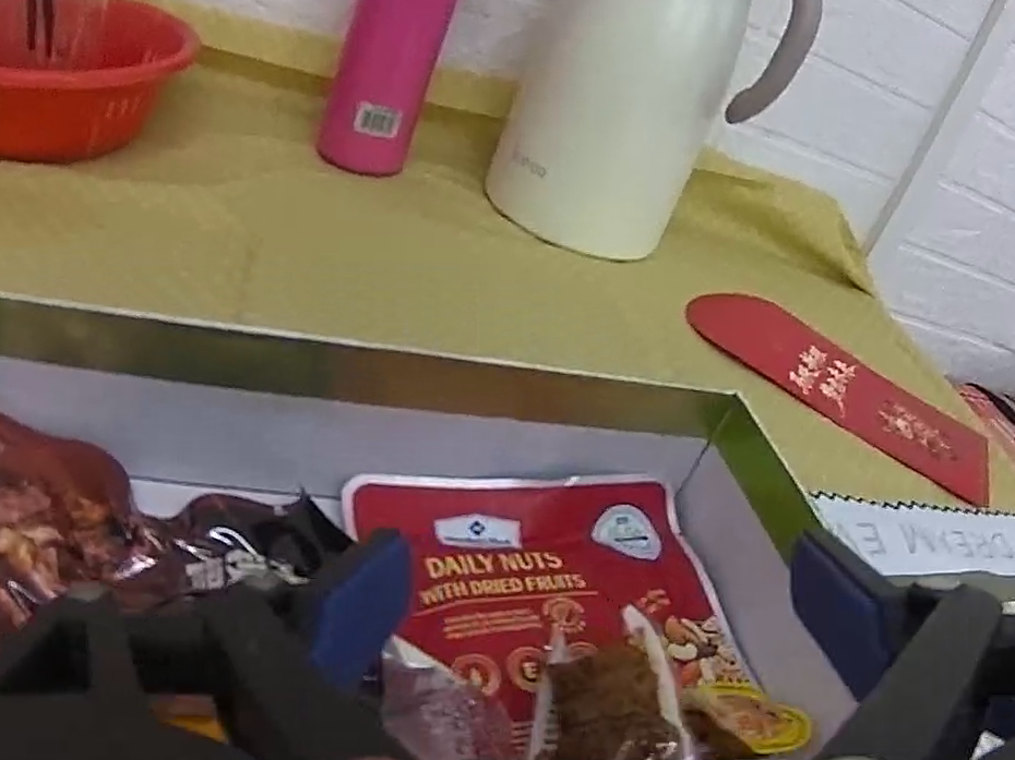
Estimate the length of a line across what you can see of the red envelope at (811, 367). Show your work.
True span ≈ 22.7 cm
Opposite edges: (699, 296), (988, 479)
Apparent span = sqrt((988 - 699)^2 + (479 - 296)^2) = 342 px
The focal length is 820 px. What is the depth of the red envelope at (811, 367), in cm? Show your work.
Distance from the camera = focal length * true span / apparent span = 820 * 22.7 / 342 = 54.4 cm
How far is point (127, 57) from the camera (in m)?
0.429
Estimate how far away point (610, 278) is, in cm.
51.7
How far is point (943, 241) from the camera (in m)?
0.767
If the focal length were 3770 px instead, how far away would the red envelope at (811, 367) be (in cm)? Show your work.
Distance from the camera = focal length * true span / apparent span = 3770 * 22.7 / 342 = 250.2 cm
